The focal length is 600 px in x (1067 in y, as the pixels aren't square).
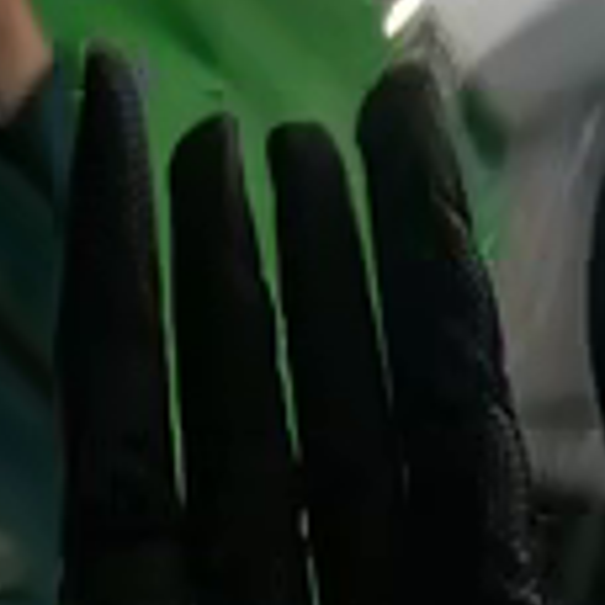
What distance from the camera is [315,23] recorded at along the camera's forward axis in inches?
57.92

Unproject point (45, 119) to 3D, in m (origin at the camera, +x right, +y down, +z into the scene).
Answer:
(-0.315, -0.126, 0.743)

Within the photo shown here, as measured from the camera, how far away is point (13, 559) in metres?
0.706

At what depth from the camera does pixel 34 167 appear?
2.398ft

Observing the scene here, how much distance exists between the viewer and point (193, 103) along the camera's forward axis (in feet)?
4.447

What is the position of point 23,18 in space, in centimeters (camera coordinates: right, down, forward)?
(-32.6, -18.7, 71.3)

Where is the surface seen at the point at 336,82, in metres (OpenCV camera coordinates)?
(0.088, -0.313, 1.532)

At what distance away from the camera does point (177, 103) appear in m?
1.332

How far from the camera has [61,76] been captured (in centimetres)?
77.1

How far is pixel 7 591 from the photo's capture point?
0.703 m

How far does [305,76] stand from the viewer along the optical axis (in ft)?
4.916

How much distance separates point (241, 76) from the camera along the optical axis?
142.5cm
